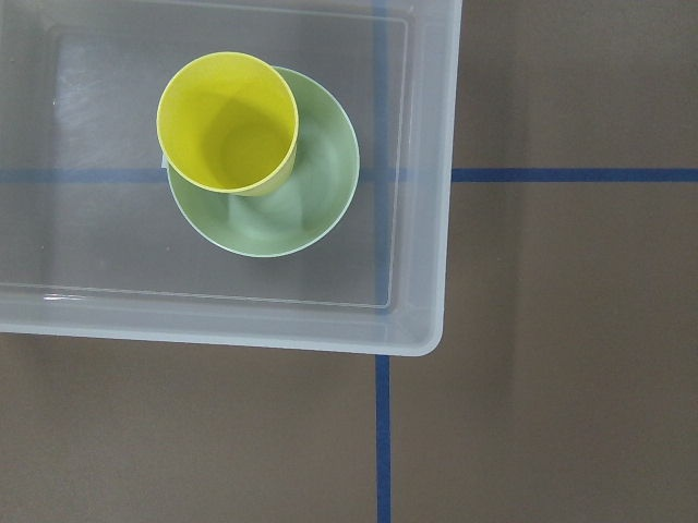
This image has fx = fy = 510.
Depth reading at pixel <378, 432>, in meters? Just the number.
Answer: 0.366
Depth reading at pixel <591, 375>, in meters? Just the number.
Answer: 0.371
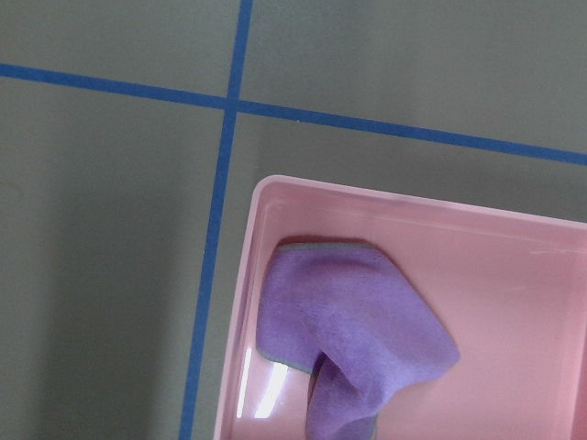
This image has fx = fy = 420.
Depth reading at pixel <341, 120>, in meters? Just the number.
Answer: 0.363
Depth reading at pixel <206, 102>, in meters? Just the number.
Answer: 0.352
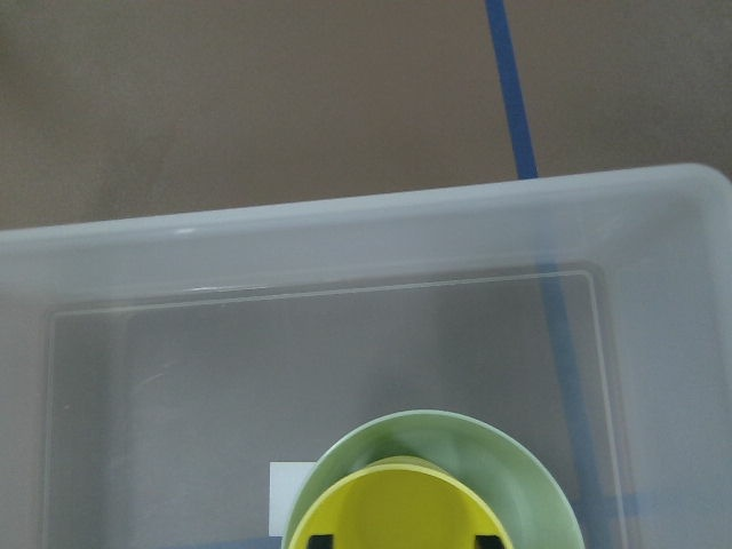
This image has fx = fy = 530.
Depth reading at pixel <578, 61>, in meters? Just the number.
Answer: 0.288
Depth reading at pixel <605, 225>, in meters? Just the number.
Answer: 0.217
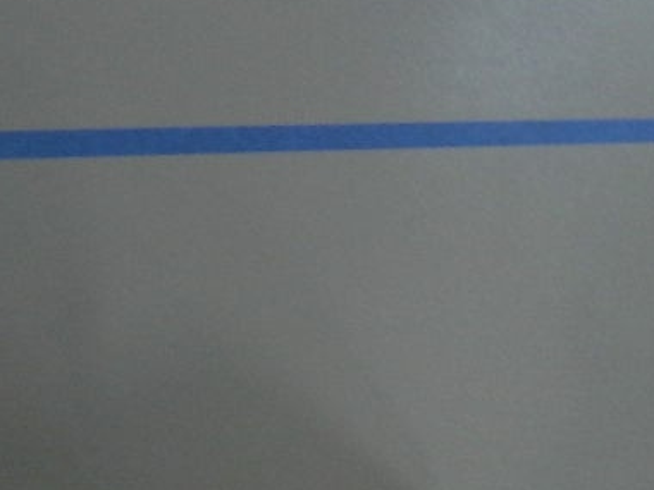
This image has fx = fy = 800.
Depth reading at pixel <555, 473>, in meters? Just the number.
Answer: 0.273
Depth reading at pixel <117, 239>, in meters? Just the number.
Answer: 0.275
